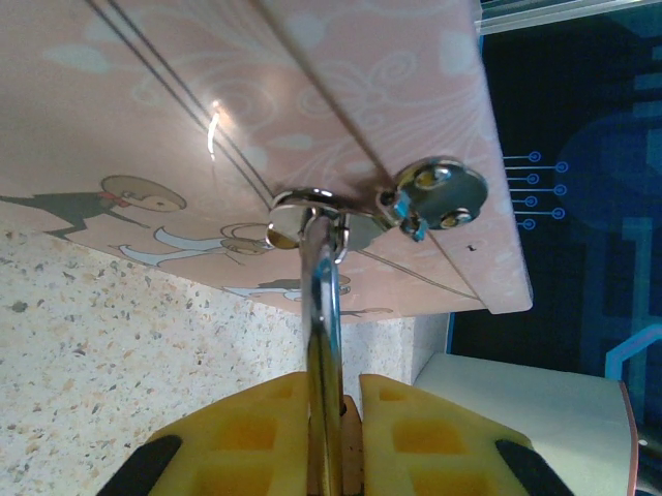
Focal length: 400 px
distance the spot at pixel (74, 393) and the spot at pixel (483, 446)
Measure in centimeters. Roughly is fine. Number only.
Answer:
13
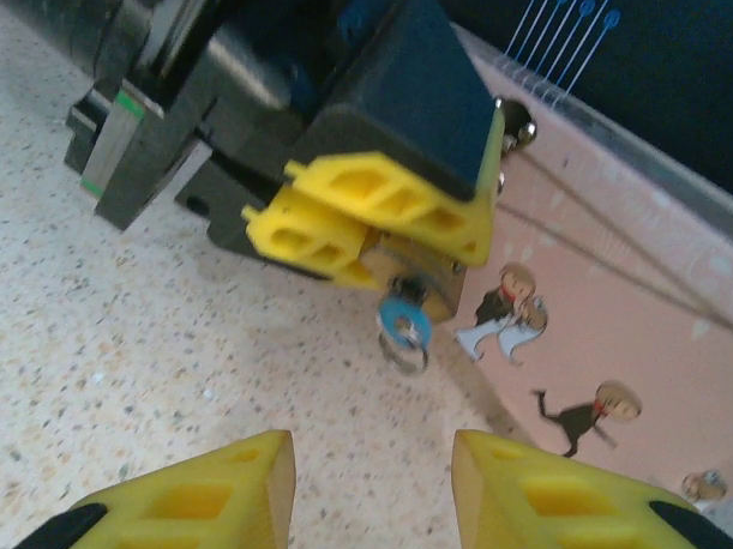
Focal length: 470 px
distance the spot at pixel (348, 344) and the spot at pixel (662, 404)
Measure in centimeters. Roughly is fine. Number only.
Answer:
13
